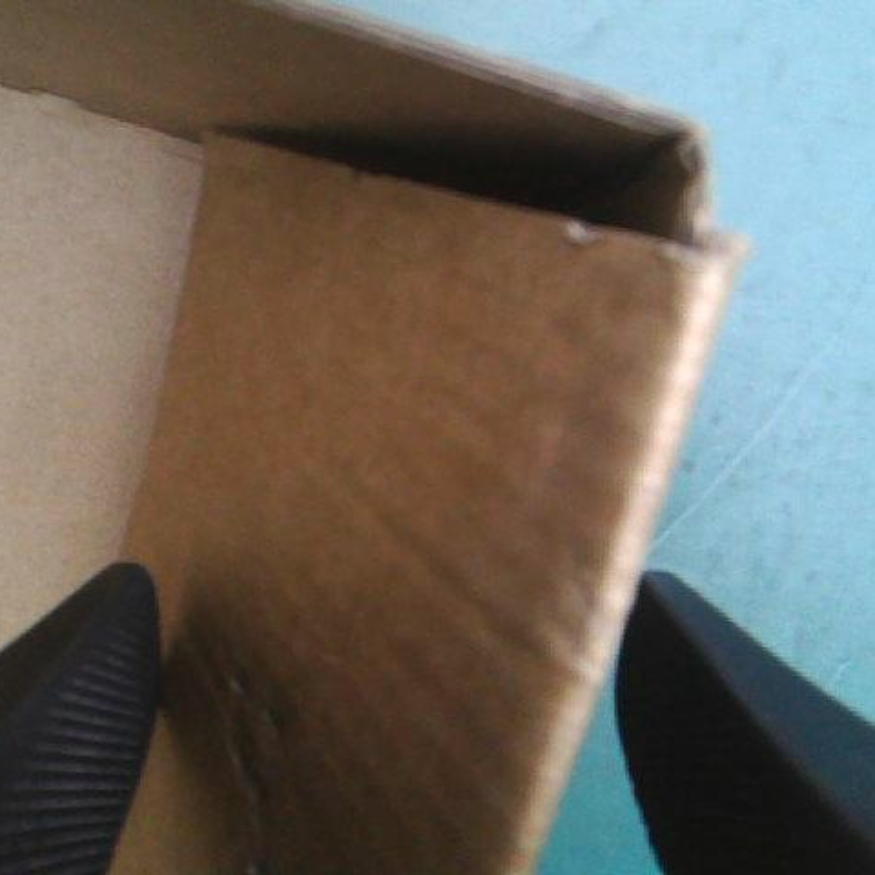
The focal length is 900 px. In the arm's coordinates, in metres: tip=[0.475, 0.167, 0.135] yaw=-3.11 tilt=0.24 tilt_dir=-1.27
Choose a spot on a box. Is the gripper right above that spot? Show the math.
Box: at (412, 391)
Where the gripper would land: (389, 631)
Error right in the picture ≈ 0.003 m
Error up in the picture ≈ 0.037 m
Picture right, in the arm's axes = (cos(yaw), sin(yaw)) = (cos(-3.11), sin(-3.11)) = (-1.000, -0.032)
Picture up, in the arm's axes = (-sin(yaw), cos(yaw)) = (0.032, -1.000)
Move = error right * picture right + error up * picture up = 0.003 * (-1.000, -0.032) + 0.037 * (0.032, -1.000) = (-0.002, -0.037) m
Target = tip + move = (0.475, 0.167) + (-0.002, -0.037) = (0.473, 0.130) m
Length of the move = sqrt((-0.002)^2 + (-0.037)^2) = 0.037 m
Lined up (within 0.02 m)? 0.037 >= 0.02, so no
